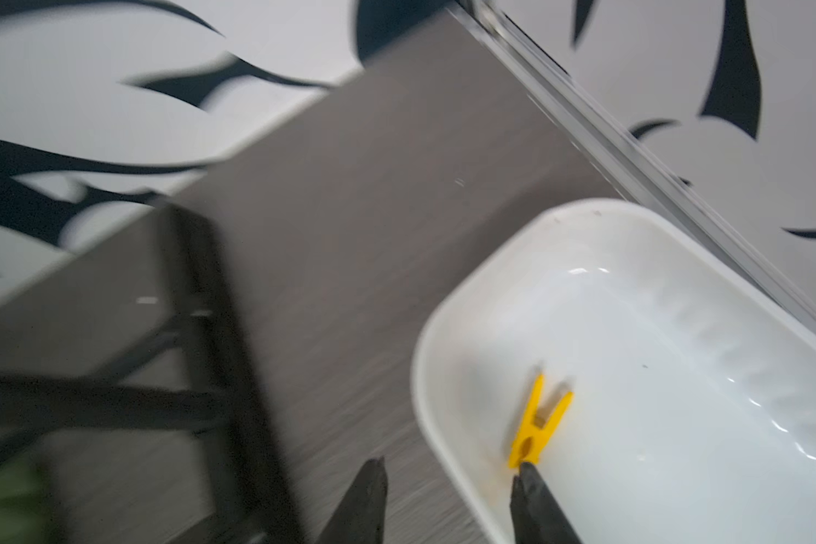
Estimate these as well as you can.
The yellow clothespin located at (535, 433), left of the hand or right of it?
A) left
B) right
B)
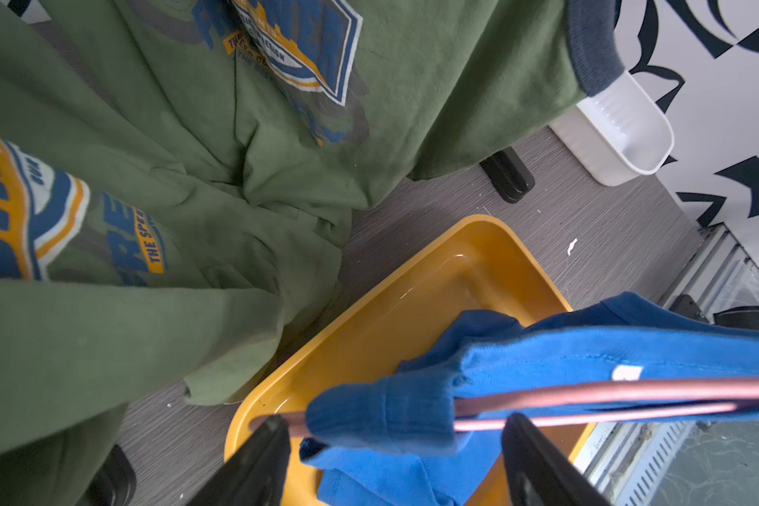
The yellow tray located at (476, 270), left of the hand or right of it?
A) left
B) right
B)
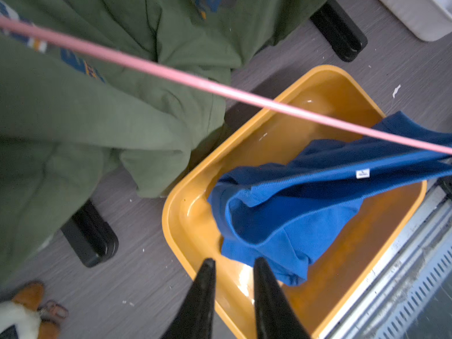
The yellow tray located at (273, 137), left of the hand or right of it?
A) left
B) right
B)
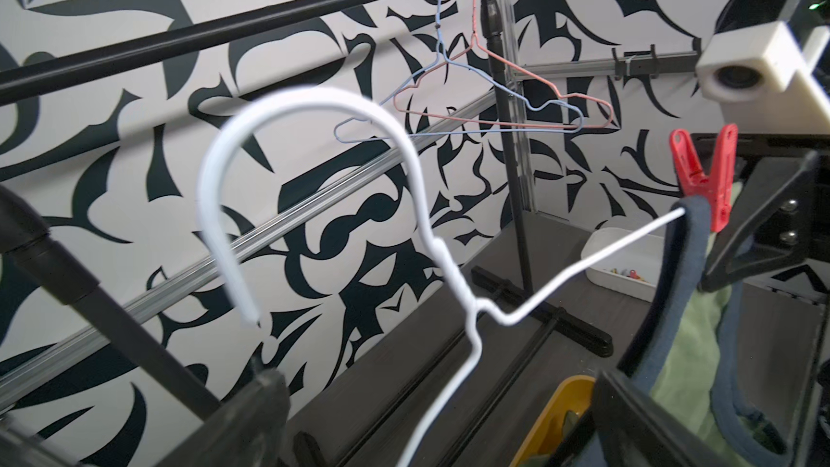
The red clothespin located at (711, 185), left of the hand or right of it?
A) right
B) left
A)
